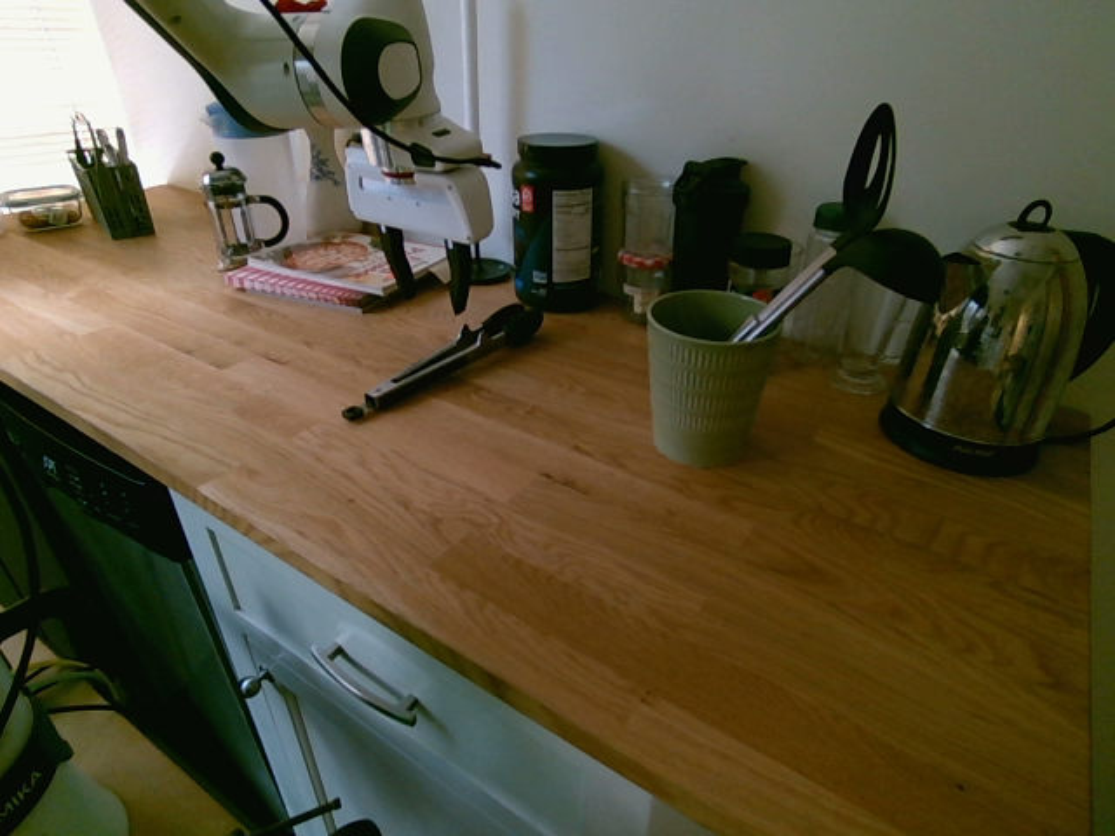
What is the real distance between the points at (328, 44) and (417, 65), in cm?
9.4
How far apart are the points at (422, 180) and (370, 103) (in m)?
0.121
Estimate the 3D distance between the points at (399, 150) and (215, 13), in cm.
18.8
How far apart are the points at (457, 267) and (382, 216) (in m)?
0.110
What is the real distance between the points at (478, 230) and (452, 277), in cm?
8.0
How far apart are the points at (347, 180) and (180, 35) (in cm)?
25.5
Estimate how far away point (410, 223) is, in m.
0.765
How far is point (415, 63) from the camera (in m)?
0.635
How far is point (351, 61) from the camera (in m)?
0.570
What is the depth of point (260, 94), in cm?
60.5
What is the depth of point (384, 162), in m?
0.707
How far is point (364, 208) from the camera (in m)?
0.799
